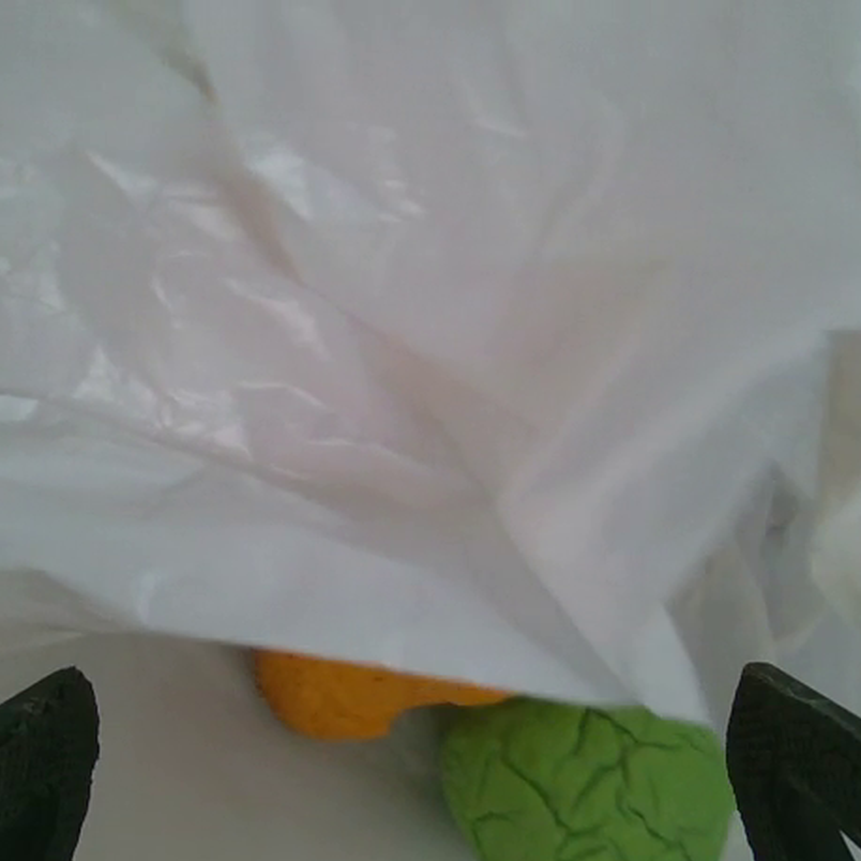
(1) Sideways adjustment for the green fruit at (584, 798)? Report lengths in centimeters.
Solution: Right: 3.9 centimeters.
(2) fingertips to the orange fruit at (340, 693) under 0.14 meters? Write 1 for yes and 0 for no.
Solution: 1
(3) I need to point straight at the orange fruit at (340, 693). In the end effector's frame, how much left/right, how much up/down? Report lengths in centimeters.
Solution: Left: 1.6 centimeters and down: 5.8 centimeters.
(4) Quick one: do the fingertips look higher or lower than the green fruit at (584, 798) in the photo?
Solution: Higher.
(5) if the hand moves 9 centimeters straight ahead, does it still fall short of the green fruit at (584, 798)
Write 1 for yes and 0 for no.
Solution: 0
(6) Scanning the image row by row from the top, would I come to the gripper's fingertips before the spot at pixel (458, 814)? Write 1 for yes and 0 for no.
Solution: 1.
